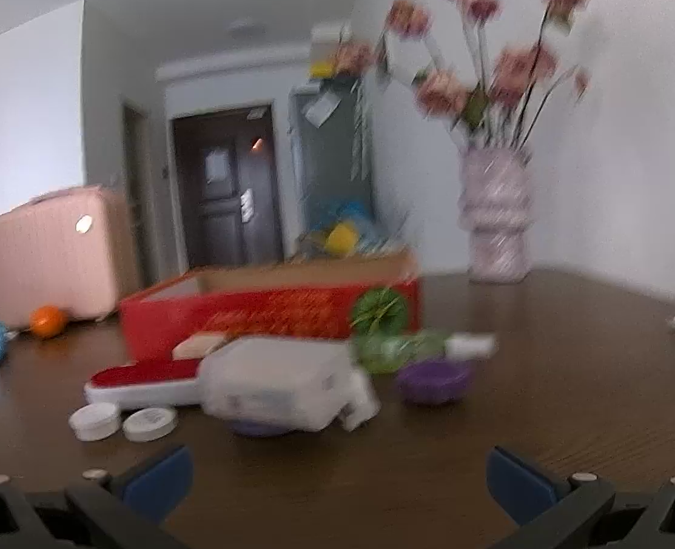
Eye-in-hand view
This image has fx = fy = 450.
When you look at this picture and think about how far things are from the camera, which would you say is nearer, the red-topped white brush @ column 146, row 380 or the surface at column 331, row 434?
the surface at column 331, row 434

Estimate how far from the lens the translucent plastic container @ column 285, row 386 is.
25 cm

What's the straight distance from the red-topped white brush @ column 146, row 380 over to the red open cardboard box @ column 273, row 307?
15 cm

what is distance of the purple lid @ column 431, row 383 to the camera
30 cm

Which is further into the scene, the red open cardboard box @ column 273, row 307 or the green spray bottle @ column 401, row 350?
the red open cardboard box

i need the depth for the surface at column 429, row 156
188 cm

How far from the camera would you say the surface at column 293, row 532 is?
19 cm

